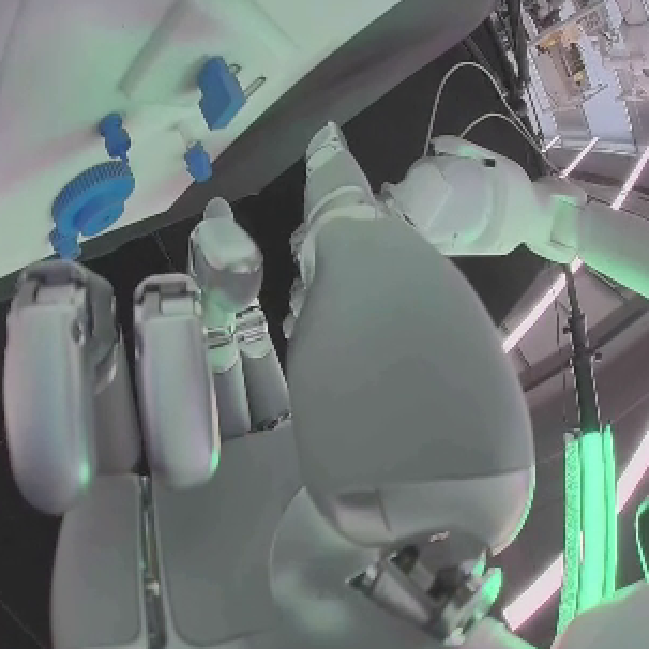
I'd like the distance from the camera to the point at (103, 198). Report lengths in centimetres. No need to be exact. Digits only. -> 14
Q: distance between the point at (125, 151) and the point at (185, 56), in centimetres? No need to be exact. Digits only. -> 5
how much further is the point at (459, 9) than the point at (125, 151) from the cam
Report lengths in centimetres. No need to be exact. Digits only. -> 15
